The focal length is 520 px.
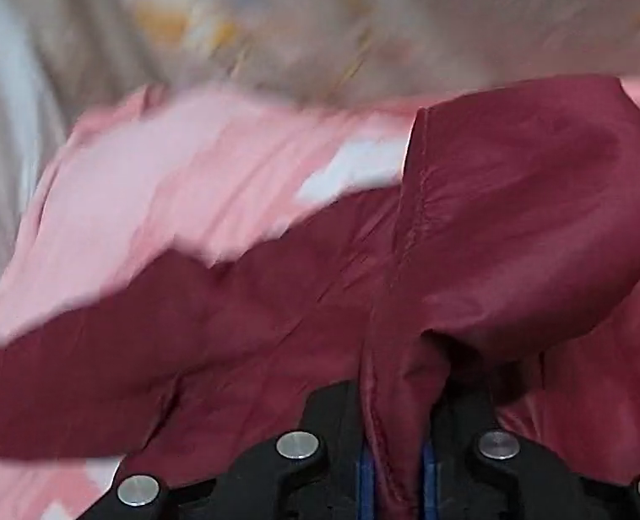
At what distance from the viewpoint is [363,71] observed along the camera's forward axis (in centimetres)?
53.8

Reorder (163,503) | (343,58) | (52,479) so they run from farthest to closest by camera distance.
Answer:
1. (343,58)
2. (52,479)
3. (163,503)

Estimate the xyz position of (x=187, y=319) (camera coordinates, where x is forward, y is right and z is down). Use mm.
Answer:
(373, -98, 44)

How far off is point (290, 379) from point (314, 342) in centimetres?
3.0

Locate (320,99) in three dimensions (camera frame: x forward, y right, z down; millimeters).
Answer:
(604, -2, -191)

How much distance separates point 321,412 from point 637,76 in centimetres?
45.2

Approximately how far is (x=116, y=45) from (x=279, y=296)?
476mm

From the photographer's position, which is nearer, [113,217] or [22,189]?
[113,217]

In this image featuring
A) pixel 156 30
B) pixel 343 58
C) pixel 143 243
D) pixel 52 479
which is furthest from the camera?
pixel 156 30

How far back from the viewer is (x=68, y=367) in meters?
0.41

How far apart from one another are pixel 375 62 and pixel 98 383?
0.41 meters

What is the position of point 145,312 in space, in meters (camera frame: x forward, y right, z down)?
(0.403, -0.141, 0.044)

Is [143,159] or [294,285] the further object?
[143,159]

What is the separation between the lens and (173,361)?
0.35m

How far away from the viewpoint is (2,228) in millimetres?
577

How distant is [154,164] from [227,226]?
0.13 m

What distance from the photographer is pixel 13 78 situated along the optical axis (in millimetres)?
569

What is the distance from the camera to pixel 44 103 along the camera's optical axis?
608 millimetres

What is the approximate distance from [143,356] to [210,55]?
15.88 inches

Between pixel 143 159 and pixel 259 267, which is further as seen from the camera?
pixel 143 159

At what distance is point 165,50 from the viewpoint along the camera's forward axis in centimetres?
62.8

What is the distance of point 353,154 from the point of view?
1.585ft

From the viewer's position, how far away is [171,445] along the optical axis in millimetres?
299
